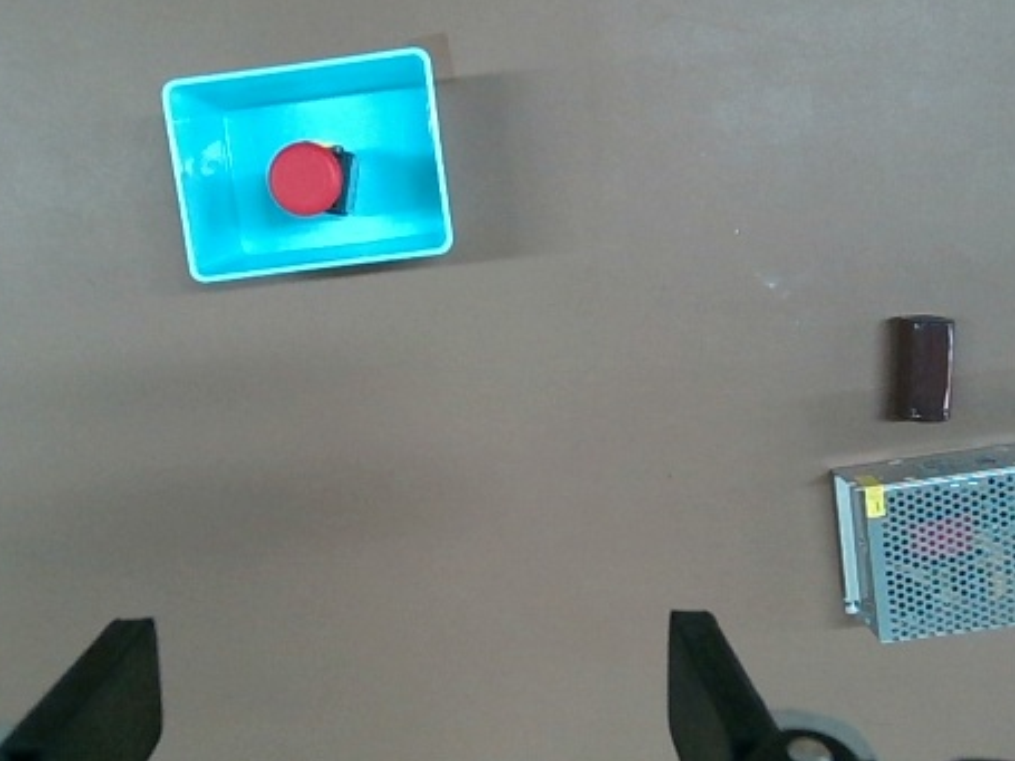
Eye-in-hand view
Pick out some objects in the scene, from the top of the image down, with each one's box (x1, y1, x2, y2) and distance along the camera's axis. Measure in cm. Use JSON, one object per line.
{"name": "blue plastic tray", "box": [163, 47, 453, 283], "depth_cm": 52.0}
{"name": "red round button", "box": [268, 141, 346, 216], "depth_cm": 44.8}

